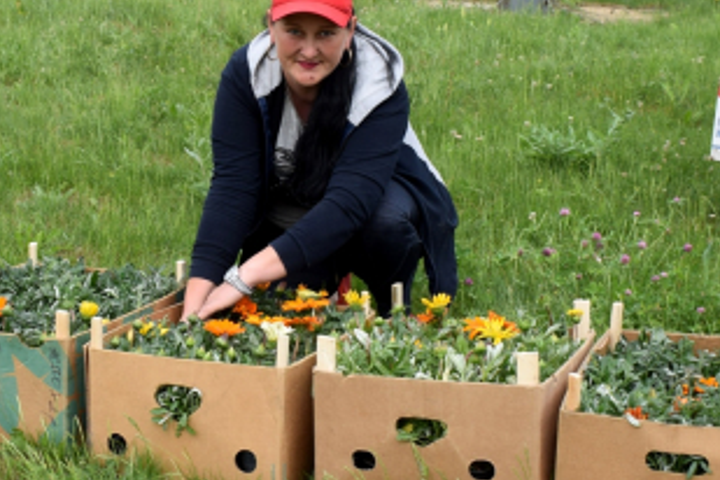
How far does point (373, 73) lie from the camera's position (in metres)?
3.71

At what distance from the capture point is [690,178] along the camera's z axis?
19.6 feet

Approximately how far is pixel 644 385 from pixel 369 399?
2.07 feet

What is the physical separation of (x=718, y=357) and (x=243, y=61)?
1499 mm

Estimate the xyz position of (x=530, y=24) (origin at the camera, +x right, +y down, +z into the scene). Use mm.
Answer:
(1176, -1502, 9398)

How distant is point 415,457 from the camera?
299cm

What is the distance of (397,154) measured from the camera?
378cm

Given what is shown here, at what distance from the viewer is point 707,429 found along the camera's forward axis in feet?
9.25

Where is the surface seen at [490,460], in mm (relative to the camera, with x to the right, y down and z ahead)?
(284, 484, 2959)

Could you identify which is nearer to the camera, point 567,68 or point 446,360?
point 446,360

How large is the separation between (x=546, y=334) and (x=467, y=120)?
3.53 metres

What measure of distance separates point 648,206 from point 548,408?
8.82ft

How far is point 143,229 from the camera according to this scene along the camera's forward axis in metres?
5.04

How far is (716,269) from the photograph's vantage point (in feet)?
15.2

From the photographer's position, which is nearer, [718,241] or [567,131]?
[718,241]

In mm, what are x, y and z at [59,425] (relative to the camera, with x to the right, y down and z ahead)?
(-741, 457, 3227)

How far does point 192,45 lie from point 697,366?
5.48 m

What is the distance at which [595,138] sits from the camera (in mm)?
5978

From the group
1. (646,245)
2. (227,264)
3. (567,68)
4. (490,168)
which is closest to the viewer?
(227,264)

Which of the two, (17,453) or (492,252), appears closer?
(17,453)

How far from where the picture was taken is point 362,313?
131 inches

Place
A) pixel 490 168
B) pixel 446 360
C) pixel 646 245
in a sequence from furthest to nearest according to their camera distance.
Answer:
pixel 490 168 > pixel 646 245 > pixel 446 360

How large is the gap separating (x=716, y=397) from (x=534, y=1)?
7779 millimetres
